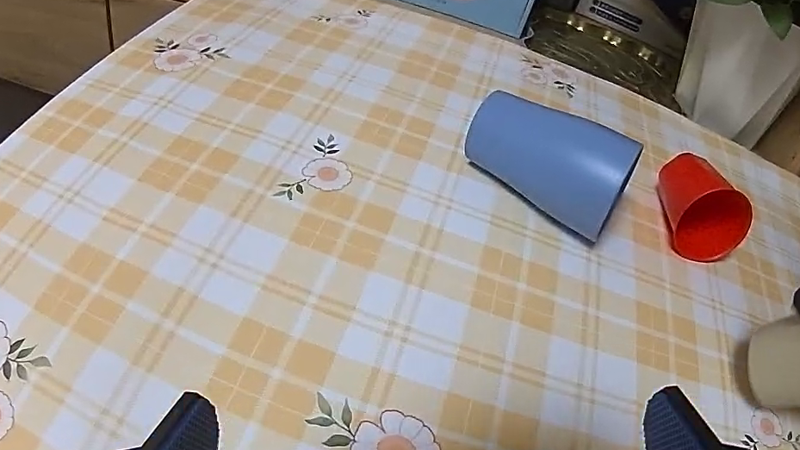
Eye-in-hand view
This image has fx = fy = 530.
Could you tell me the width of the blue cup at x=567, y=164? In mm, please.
Approx. 62 millimeters.
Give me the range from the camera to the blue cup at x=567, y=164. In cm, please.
Approx. 31.4 centimeters.
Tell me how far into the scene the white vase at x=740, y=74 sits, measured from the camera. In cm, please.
Approx. 49.6 centimeters.
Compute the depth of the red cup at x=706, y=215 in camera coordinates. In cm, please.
Approx. 38.3 centimeters.
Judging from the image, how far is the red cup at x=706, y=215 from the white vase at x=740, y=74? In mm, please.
Approx. 235 millimeters.
